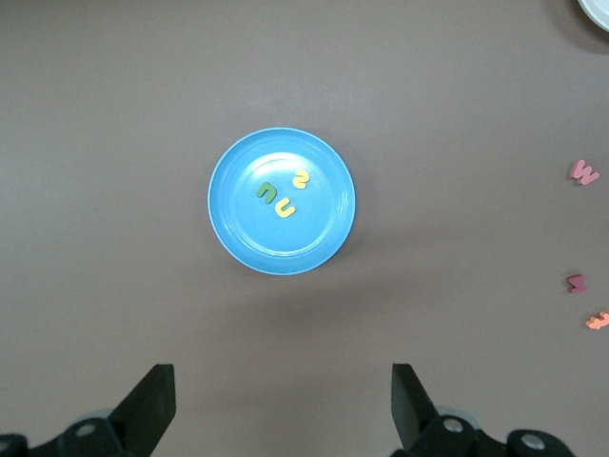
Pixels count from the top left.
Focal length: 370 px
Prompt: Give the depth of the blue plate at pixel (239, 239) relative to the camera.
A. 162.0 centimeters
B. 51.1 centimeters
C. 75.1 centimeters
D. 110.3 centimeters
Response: B

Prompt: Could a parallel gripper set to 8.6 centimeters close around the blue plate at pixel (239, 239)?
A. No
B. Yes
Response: A

